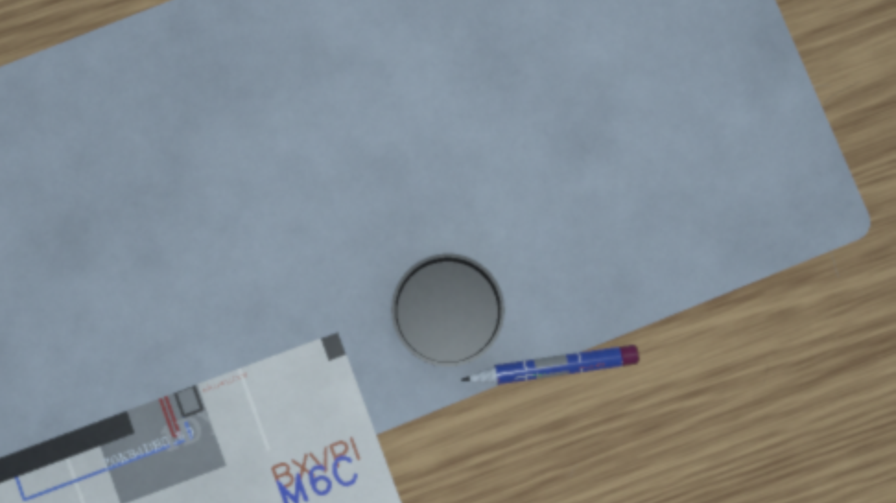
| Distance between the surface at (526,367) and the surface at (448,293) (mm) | 55 |
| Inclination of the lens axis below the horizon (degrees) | 82 |
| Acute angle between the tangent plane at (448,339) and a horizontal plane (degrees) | 0 |
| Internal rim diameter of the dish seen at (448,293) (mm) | 53 |
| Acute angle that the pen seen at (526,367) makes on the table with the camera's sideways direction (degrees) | 8 |
